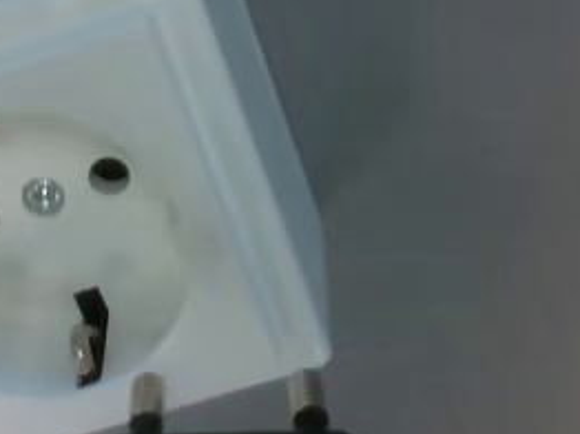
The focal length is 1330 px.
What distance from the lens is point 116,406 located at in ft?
0.555

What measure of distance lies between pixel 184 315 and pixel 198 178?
20 mm

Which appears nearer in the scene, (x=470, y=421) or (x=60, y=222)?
(x=60, y=222)

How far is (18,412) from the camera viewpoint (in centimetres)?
16.8

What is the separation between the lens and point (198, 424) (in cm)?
23.5

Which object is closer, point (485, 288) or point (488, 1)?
point (488, 1)

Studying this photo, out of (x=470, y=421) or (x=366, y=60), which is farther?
(x=470, y=421)

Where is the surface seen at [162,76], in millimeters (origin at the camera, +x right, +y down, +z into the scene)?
(-14, -15, 146)

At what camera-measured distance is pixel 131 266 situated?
175 mm

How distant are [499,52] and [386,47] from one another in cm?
1.7

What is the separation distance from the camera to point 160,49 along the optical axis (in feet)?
0.476

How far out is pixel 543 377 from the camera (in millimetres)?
234

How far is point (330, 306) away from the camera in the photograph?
0.225 metres

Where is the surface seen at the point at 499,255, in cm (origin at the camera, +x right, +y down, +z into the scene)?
(3.4, 0.6, 22.2)

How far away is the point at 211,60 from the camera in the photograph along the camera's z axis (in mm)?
147

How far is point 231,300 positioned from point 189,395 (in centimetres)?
1.6

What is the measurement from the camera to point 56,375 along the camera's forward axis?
17.0 cm

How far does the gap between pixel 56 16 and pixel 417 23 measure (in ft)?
0.241

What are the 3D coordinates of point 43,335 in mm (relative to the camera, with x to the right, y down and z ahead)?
(-32, 16, 174)

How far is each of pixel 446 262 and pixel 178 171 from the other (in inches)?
3.18

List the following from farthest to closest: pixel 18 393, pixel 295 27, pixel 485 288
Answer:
1. pixel 485 288
2. pixel 295 27
3. pixel 18 393

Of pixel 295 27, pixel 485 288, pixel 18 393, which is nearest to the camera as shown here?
pixel 18 393

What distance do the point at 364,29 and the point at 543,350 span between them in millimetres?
67
